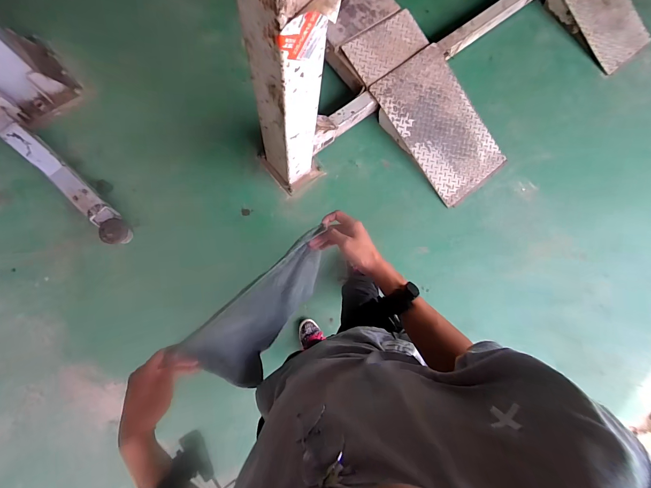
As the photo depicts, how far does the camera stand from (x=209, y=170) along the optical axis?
1715 millimetres

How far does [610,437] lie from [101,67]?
7.806 ft

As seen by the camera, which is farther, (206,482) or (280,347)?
(280,347)

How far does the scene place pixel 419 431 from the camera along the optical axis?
26.3cm

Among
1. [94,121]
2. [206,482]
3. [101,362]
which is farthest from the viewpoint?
[94,121]

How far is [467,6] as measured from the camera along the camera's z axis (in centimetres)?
193.5

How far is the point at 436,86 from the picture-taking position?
1.805 m

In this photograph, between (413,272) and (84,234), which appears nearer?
(84,234)

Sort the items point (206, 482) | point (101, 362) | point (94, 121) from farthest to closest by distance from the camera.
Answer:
point (94, 121), point (101, 362), point (206, 482)

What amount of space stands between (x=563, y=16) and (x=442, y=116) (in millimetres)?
1120

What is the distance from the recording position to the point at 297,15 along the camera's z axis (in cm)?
75.3

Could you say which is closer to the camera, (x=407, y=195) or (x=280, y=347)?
(x=280, y=347)

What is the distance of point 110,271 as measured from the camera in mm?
1589

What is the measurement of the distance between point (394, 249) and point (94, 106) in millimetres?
1829

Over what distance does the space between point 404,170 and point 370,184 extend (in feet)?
0.662

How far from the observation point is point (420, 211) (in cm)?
182.8

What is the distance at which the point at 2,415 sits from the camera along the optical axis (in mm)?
1418

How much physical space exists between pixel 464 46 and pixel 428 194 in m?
1.000

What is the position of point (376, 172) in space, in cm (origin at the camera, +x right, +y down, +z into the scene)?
(29.4, -40.8, 182.6)

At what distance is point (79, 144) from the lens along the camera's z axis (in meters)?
1.696

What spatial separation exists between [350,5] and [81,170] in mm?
1680

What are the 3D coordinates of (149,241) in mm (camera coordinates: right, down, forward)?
(-916, -14, 1669)

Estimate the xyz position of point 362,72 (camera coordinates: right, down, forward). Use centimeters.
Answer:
(20.3, -93.0, 173.4)
